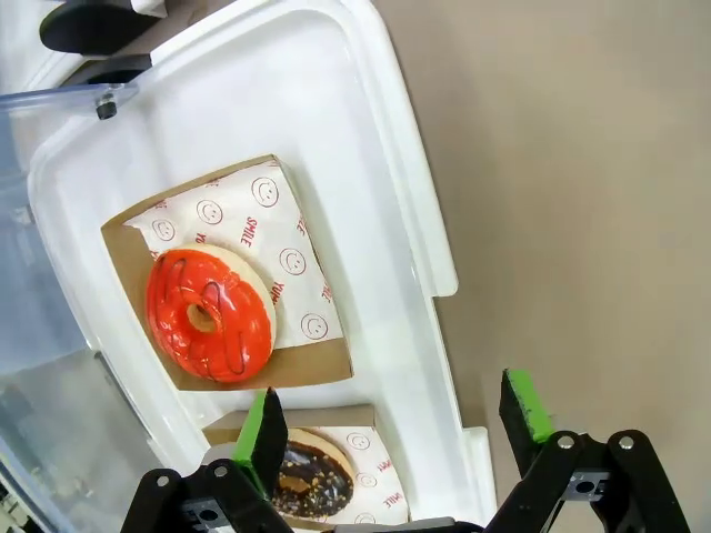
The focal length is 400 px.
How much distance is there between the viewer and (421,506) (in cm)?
29.7

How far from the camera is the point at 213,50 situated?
186 mm

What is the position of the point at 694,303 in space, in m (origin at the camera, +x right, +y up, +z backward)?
(0.223, -0.021, -0.195)

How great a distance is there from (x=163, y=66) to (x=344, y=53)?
10.6cm

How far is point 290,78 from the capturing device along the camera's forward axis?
0.20 metres

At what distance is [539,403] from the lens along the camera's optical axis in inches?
4.37

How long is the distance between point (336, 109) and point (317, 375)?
15.8 cm

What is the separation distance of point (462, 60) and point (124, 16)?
0.20 meters

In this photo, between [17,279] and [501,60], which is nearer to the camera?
[501,60]

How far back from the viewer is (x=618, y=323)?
21.4 cm

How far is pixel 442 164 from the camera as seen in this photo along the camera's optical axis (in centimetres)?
20.5

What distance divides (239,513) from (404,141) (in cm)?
16.0

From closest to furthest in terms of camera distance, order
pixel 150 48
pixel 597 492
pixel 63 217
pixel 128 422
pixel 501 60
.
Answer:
pixel 597 492, pixel 501 60, pixel 150 48, pixel 63 217, pixel 128 422

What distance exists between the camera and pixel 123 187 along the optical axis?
24.8 centimetres

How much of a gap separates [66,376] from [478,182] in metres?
0.34

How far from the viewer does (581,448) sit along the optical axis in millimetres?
86

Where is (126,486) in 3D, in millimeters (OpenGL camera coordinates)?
(-205, -192, -284)

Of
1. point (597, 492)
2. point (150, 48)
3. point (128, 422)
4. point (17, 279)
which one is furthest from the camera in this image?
point (128, 422)

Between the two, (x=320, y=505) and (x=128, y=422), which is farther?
(x=128, y=422)

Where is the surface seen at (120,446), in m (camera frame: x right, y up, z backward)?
(-0.212, -0.159, -0.299)

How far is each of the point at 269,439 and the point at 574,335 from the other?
0.20m

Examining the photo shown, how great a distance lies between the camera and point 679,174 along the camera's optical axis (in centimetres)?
17.3

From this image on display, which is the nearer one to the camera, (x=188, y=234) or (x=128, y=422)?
(x=188, y=234)
